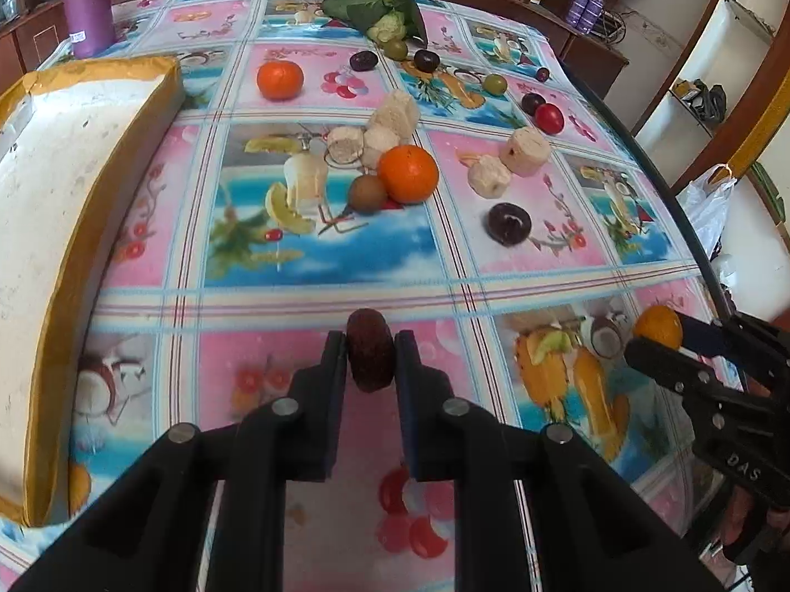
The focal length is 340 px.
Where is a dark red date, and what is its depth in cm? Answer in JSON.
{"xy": [370, 357], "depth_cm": 10.8}
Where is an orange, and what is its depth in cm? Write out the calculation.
Location: (408, 173)
Endpoints: (394, 146), (424, 202)
Size in the image = sqrt((424 - 394)^2 + (202 - 146)^2) = 64 px
Actual size ≈ 3.5 cm
Distance = focal length * actual size / size in the image = 340 * 3.5 / 64 = 18.6 cm
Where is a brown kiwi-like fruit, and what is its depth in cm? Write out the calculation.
Location: (367, 193)
Endpoints: (347, 195), (387, 195)
Size in the image = 387 - 347 = 40 px
Actual size ≈ 2.1 cm
Distance = focal length * actual size / size in the image = 340 * 2.1 / 40 = 17.9 cm
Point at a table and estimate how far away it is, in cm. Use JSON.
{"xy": [274, 309], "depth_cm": 15.0}
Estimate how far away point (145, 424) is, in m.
0.107
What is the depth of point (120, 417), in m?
0.105
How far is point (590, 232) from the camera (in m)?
0.227
